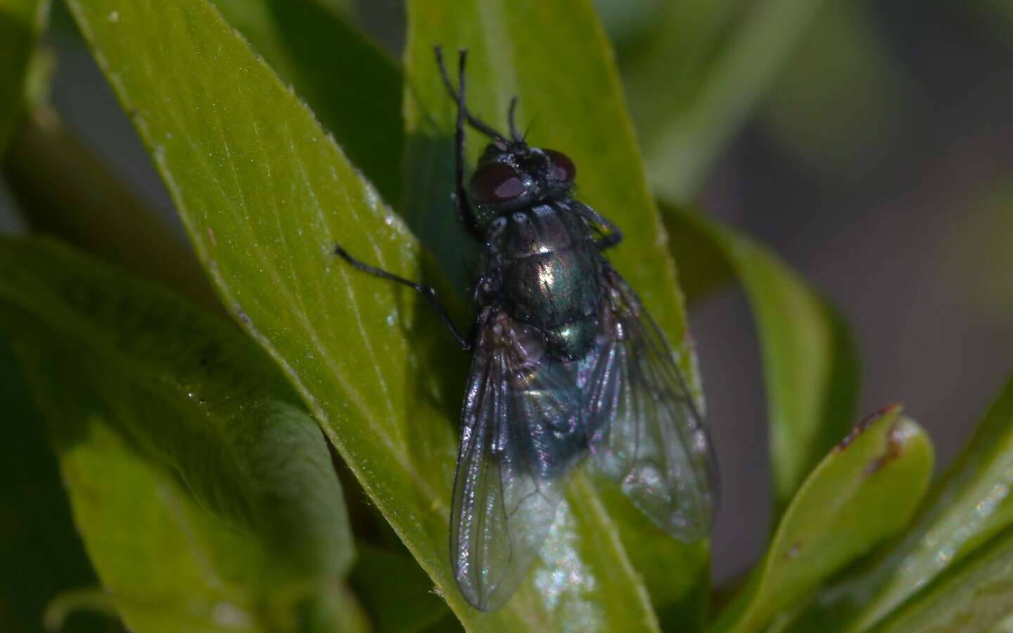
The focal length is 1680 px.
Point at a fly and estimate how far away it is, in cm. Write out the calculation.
Location: (554, 367)
Opposite edges: (461, 55), (526, 573)
Size in pixels = √((526 − 461)² + (573 − 55)²) = 522 px
Actual size ≈ 1.2 cm
Distance from the camera = focal length × actual size / size in pixels = 1680 × 1.2 / 522 = 3.9 cm
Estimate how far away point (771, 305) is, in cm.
3.8
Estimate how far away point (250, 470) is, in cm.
2.8
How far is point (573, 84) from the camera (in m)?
0.034
